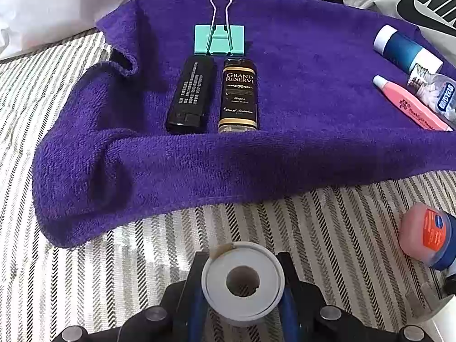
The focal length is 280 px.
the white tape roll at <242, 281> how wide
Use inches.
1.1 inches
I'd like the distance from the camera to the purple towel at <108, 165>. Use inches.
4.3 inches
